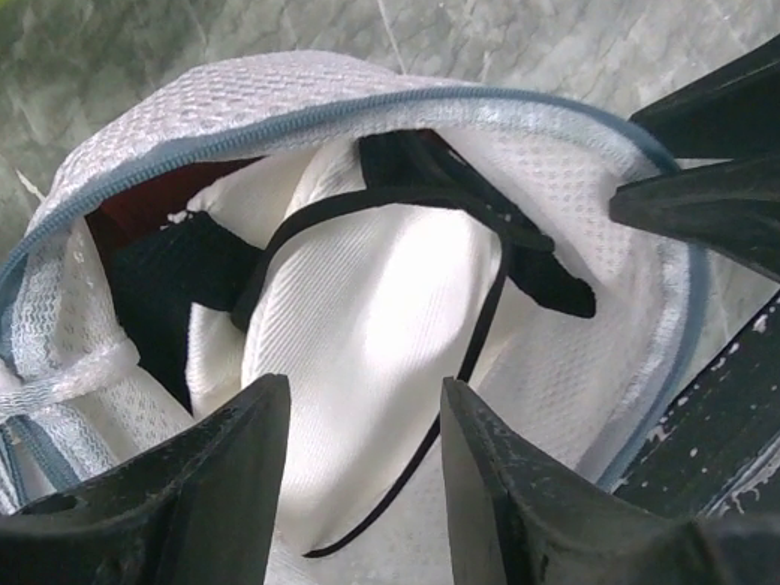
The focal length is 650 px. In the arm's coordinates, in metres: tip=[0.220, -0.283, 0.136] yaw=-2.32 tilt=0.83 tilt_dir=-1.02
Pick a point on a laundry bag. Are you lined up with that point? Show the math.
Laundry bag: pixel (324, 223)
Spot straight below the gripper: (329, 359)
Error right in the image: about -0.004 m
Error up in the image: about 0.039 m
Image right, in the arm's axes = (cos(yaw), sin(yaw)) = (cos(-2.32), sin(-2.32)) = (-0.681, -0.732)
Image up, in the arm's axes = (-sin(yaw), cos(yaw)) = (0.732, -0.681)
Move = error right * image right + error up * image up = -0.004 * (-0.681, -0.732) + 0.039 * (0.732, -0.681) = (0.031, -0.024) m
Target = tip + move = (0.220, -0.283) + (0.031, -0.024) = (0.251, -0.307) m
Distance to move = sqrt(0.031^2 + (-0.024)^2) = 0.039 m
Lined up (within 0.02 m)? 0.039 >= 0.02, so no
